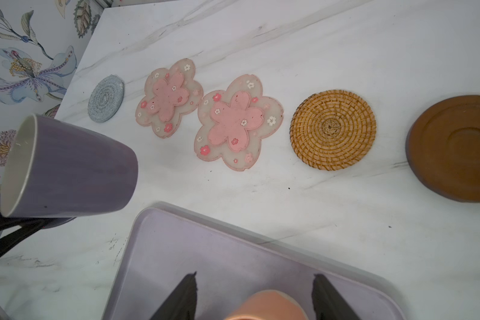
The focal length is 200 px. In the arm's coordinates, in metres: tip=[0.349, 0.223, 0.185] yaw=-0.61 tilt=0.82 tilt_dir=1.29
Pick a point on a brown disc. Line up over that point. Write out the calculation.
Brown disc: pixel (477, 144)
Spot straight below the gripper: (298, 261)
Offset right in the picture ≈ 0.191 m
Offset up in the picture ≈ 0.114 m
Picture right, in the arm's axes = (cos(yaw), sin(yaw)) = (cos(-0.61), sin(-0.61)) = (0.820, -0.573)
Picture up, in the arm's axes = (-sin(yaw), cos(yaw)) = (0.573, 0.820)
Move = offset right × picture right + offset up × picture up = 0.191 × (0.820, -0.573) + 0.114 × (0.573, 0.820) = (0.222, -0.016) m
Goal = tip + move = (0.349, 0.223) + (0.222, -0.016) = (0.571, 0.207) m
Length of the move = √(0.222² + (-0.016)²) = 0.223 m
Lined up before moving (within 0.02 m)? 0.223 ≥ 0.02, so no
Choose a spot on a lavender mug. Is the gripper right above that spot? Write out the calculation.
Lavender mug: pixel (70, 170)
Spot straight below the gripper: (298, 261)
Offset right in the picture ≈ -0.166 m
Offset up in the picture ≈ 0.072 m
Picture right, in the arm's axes = (cos(yaw), sin(yaw)) = (cos(-0.61), sin(-0.61)) = (0.820, -0.573)
Picture up, in the arm's axes = (-sin(yaw), cos(yaw)) = (0.573, 0.820)
Move = offset right × picture right + offset up × picture up = -0.166 × (0.820, -0.573) + 0.072 × (0.573, 0.820) = (-0.095, 0.154) m
Goal = tip + move = (0.349, 0.223) + (-0.095, 0.154) = (0.254, 0.377) m
Length of the move = √((-0.095)² + 0.154²) = 0.181 m
Lined up (within 0.02 m)? 0.181 ≥ 0.02, so no
